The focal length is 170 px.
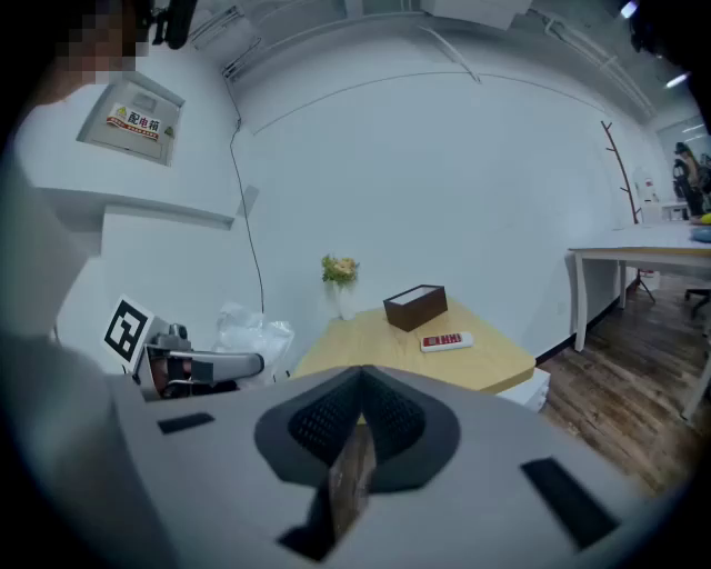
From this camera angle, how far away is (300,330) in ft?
3.082

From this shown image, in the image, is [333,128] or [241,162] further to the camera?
[241,162]

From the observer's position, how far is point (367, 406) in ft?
0.309

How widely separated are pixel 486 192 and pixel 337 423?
41.19 inches

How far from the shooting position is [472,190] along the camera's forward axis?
27.05 inches

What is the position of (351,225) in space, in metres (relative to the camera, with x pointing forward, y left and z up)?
(0.823, 0.029, 0.293)

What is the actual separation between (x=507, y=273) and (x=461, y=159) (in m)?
0.642

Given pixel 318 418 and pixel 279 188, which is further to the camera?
pixel 279 188

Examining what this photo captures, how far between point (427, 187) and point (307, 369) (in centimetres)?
93.3

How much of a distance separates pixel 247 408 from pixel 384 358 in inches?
16.81

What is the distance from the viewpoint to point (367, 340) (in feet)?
1.829

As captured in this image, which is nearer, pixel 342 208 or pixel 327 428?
pixel 327 428

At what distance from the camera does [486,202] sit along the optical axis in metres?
0.680

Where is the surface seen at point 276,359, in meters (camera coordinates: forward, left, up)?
(0.181, 0.098, -0.092)

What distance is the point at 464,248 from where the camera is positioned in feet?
2.405

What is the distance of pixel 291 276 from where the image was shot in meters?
0.911

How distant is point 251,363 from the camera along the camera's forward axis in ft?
0.508

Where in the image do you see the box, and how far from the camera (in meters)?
(414,307), 0.523 meters
